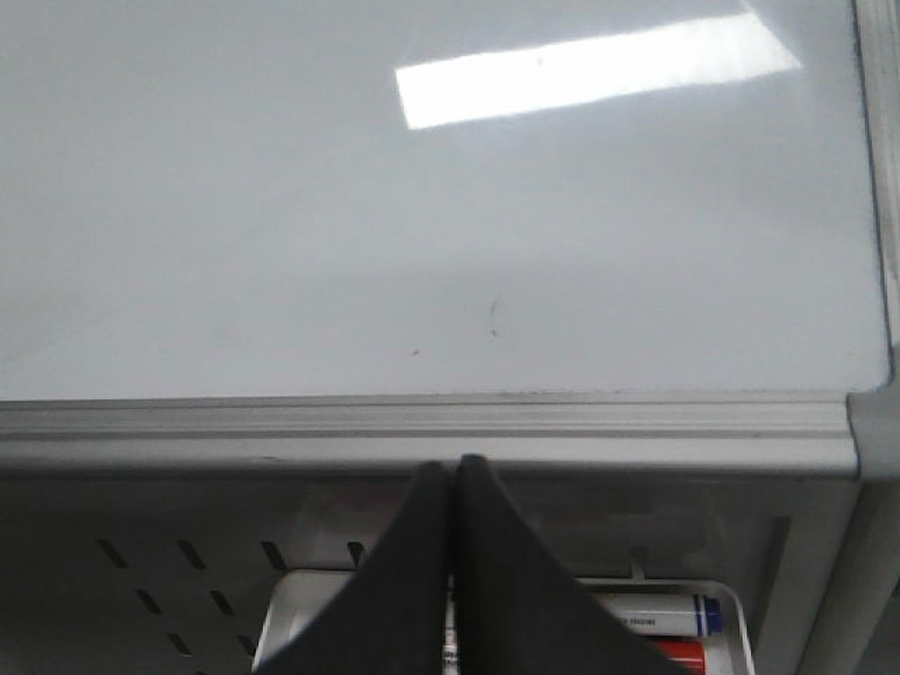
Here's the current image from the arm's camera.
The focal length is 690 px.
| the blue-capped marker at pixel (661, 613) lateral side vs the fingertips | right |
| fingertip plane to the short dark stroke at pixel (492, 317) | 9 cm |
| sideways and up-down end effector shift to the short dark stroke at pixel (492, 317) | 1 cm to the right, then 0 cm up |
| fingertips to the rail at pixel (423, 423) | 8 cm |
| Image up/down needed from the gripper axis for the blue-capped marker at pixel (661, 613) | down |
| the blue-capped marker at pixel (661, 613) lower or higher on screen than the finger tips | lower |
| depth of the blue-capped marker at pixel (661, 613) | 26 cm |
